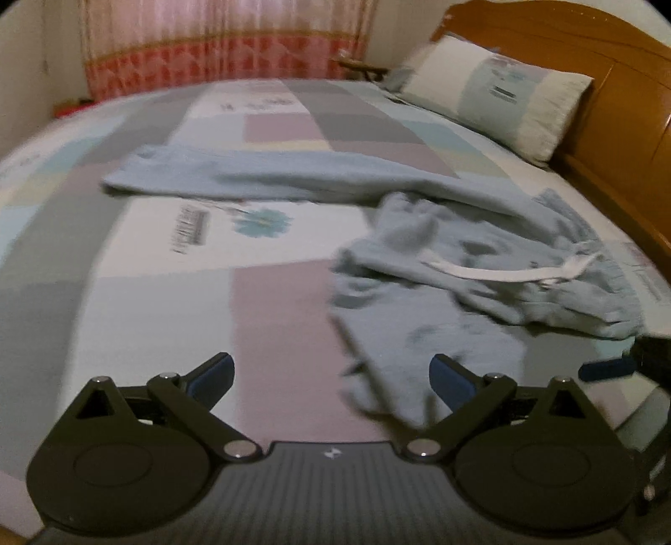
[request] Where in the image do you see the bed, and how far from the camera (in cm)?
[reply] (126, 268), 29.8 cm
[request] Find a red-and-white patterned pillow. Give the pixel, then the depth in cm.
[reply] This image doesn't seem to have a red-and-white patterned pillow in it.
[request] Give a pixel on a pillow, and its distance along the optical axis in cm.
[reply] (495, 97), 72.0 cm
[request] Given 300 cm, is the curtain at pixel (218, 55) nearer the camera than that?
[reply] yes
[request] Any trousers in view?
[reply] yes
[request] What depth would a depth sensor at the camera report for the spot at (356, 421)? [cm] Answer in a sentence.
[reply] From the viewpoint of this photo, the spot at (356, 421) is 21.9 cm away.
